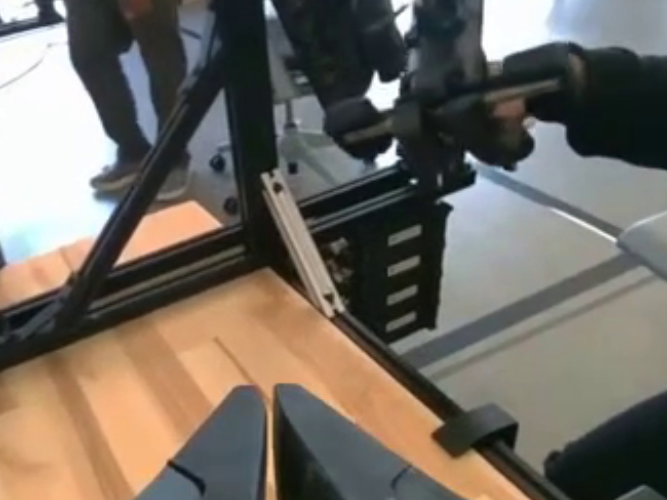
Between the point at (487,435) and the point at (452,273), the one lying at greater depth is the point at (452,273).
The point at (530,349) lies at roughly 1.88 meters from the camera.
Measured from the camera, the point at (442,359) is 1.85 meters away.
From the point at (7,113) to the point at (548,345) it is 3.05 meters.
